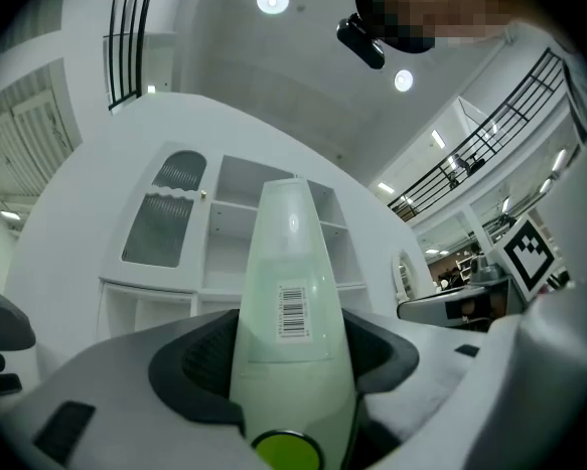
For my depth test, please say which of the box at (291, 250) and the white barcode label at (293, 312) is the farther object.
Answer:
The box.
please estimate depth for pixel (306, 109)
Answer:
143.0 inches.
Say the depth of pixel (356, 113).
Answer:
147.2 inches.
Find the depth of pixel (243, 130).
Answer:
52.4 inches.
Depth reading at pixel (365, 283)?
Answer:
26.7 inches.
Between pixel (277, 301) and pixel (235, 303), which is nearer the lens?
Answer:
Pixel (277, 301).
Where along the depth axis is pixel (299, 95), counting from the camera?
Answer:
128.7 inches.
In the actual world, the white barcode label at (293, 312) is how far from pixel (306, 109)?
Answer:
201.4 inches.
